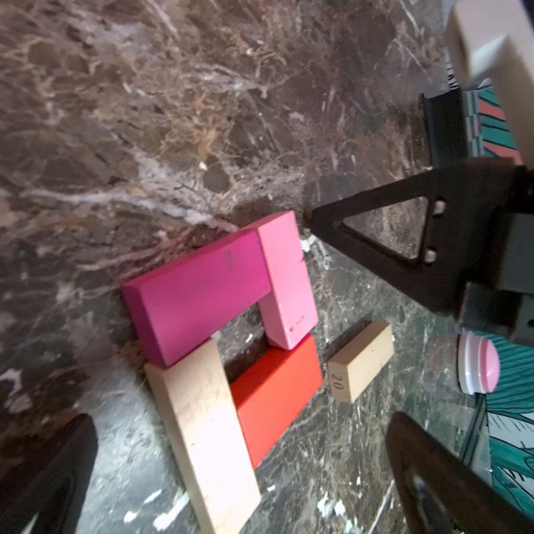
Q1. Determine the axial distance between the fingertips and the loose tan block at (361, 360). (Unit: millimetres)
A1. Roughly 89 mm ahead of the tips.

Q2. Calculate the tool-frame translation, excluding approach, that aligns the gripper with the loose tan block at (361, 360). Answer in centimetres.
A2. Move 8.3 cm right and 6.0 cm down.

